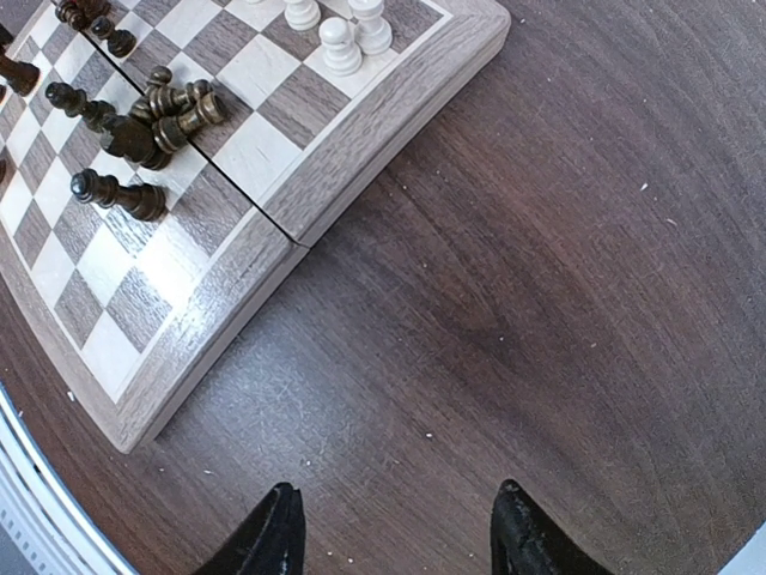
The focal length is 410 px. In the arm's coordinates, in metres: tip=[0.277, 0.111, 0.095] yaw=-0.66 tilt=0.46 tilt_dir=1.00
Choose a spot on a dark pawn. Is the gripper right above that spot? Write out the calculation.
Dark pawn: at (141, 200)
Going straight down, the gripper lands at: (403, 412)
Gap right in the picture ≈ -0.106 m
Gap up in the picture ≈ 0.094 m
Picture right, in the arm's axes = (cos(yaw), sin(yaw)) = (cos(-0.66), sin(-0.66)) = (0.790, -0.613)
Picture up, in the arm's axes = (-sin(yaw), cos(yaw)) = (0.613, 0.790)
Move = gap right * picture right + gap up * picture up = -0.106 * (0.790, -0.613) + 0.094 * (0.613, 0.790) = (-0.026, 0.139) m
Goal = tip + move = (0.277, 0.111) + (-0.026, 0.139) = (0.251, 0.250) m
Distance to move = sqrt((-0.026)^2 + 0.139^2) = 0.141 m
Lined up (within 0.02 m)? 0.141 >= 0.02, so no
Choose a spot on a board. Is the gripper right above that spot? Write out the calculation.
Board: at (134, 304)
Going straight down, the gripper lands at: (403, 412)
Gap right in the picture ≈ -0.121 m
Gap up in the picture ≈ 0.050 m
Picture right, in the arm's axes = (cos(yaw), sin(yaw)) = (cos(-0.66), sin(-0.66)) = (0.790, -0.613)
Picture up, in the arm's axes = (-sin(yaw), cos(yaw)) = (0.613, 0.790)
Move = gap right * picture right + gap up * picture up = -0.121 * (0.790, -0.613) + 0.050 * (0.613, 0.790) = (-0.065, 0.114) m
Goal = tip + move = (0.277, 0.111) + (-0.065, 0.114) = (0.212, 0.225) m
Distance to move = sqrt((-0.065)^2 + 0.114^2) = 0.131 m
Lined up (within 0.02 m)? 0.131 >= 0.02, so no
